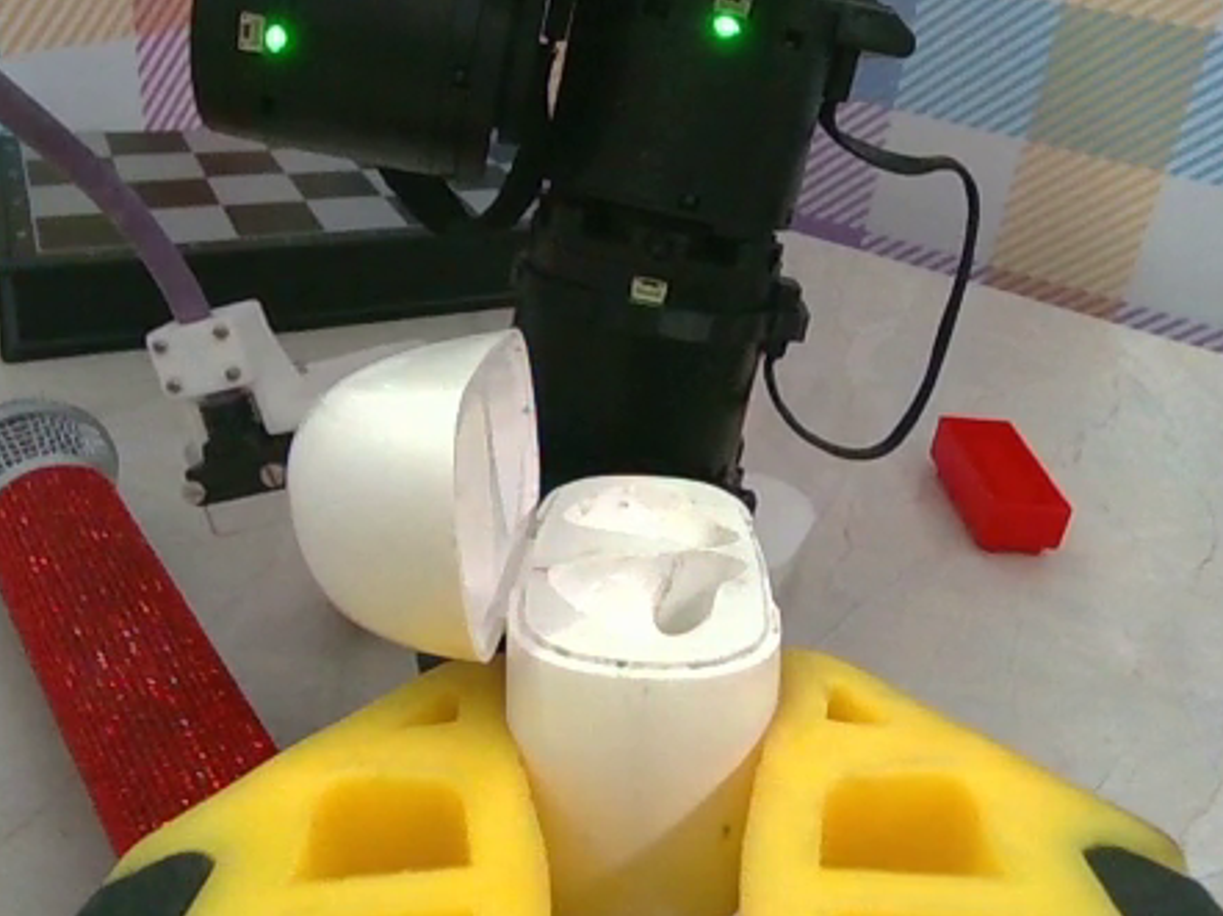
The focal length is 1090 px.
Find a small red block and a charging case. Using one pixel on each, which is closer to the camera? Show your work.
Small red block: pixel (997, 482), depth ≈ 42.7 cm
Charging case: pixel (623, 585), depth ≈ 7.9 cm
Depths: 7.9 < 42.7
Closer to the camera: charging case
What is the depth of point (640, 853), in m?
0.072
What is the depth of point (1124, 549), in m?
0.426
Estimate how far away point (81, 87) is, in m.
0.615
